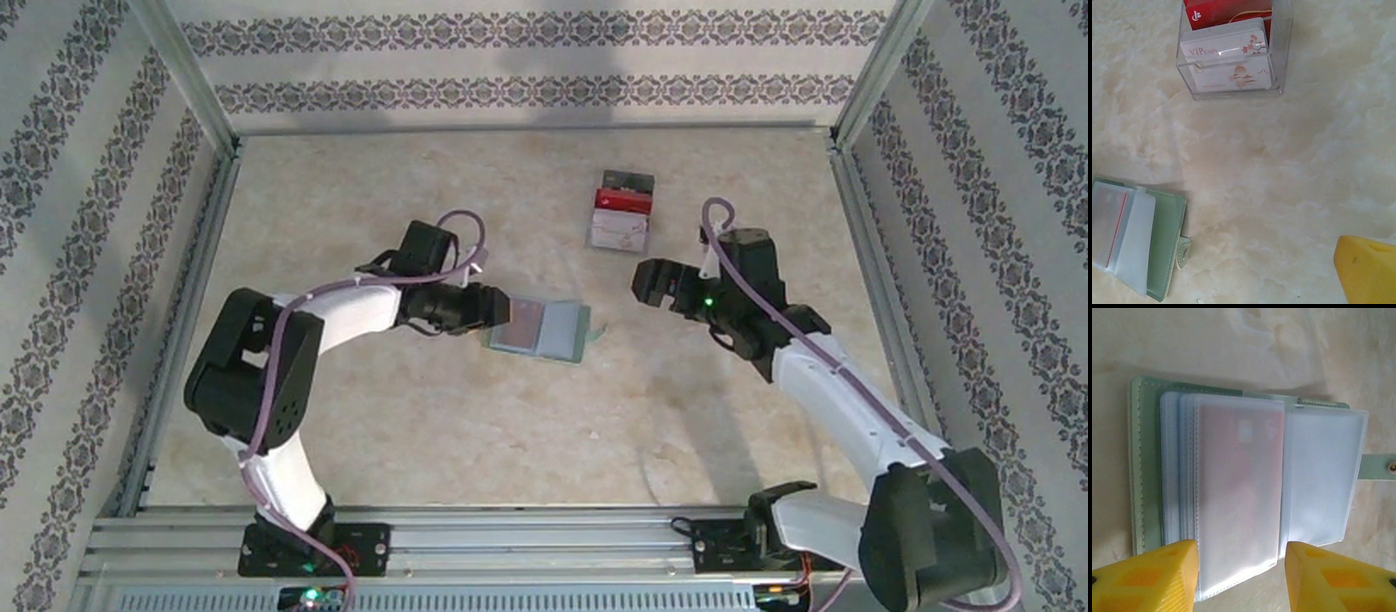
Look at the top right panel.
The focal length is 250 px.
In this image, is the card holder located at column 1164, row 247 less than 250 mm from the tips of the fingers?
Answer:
Yes
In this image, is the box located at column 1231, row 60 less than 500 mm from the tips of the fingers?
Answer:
Yes
